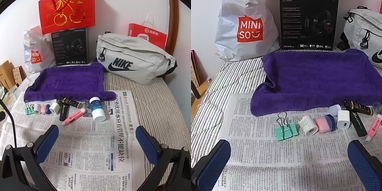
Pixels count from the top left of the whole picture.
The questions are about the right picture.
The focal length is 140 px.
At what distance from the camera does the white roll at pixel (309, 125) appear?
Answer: ~0.253 m.
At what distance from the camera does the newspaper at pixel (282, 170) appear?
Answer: ~0.208 m.
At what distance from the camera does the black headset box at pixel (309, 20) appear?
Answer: ~0.450 m.
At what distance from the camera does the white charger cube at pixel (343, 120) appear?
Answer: ~0.257 m.
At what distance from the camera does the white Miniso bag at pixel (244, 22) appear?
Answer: ~0.391 m.
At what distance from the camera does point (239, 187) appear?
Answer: ~0.187 m.
